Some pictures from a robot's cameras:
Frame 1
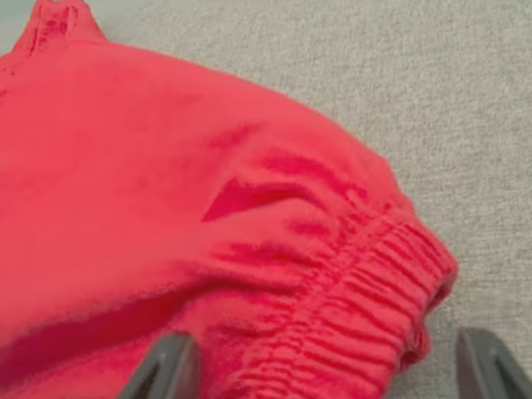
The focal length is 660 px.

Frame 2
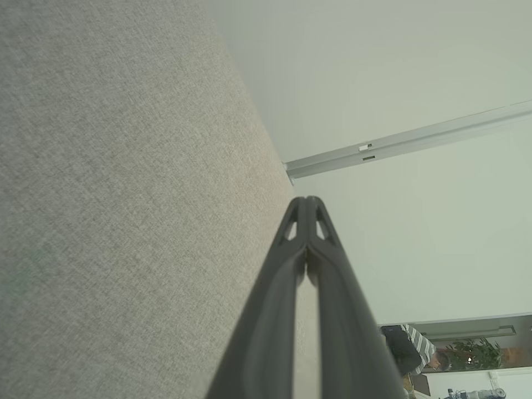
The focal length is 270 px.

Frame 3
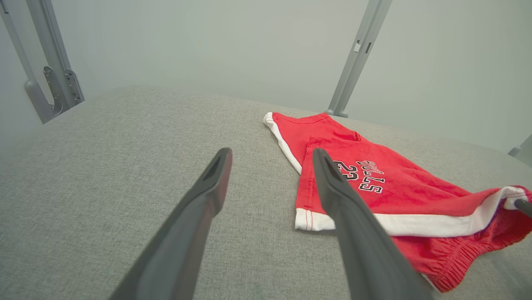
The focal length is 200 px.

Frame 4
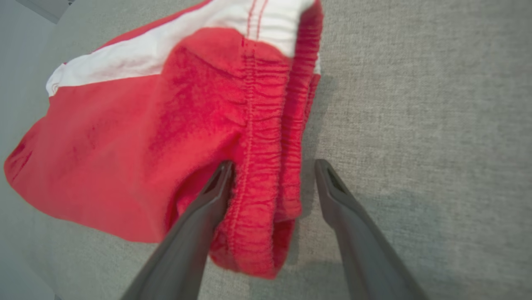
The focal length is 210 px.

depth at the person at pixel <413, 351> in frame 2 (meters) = 2.720
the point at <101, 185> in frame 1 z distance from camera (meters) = 0.204
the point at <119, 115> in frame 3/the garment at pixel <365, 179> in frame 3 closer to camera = garment at pixel <365, 179> in frame 3
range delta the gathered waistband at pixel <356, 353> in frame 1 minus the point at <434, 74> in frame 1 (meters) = -0.119
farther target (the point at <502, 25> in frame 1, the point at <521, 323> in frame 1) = point at <502, 25> in frame 1
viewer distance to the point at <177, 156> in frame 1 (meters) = 0.200
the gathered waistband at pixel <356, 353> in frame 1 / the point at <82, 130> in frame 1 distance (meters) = 0.144
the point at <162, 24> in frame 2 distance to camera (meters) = 0.227
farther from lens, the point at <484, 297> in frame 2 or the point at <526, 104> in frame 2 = point at <484, 297> in frame 2
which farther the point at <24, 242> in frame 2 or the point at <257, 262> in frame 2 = point at <257, 262> in frame 2
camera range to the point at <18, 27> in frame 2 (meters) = 0.131
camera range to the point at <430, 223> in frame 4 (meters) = 0.083
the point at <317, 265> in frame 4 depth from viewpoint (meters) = 0.098
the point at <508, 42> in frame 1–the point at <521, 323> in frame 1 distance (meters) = 0.127
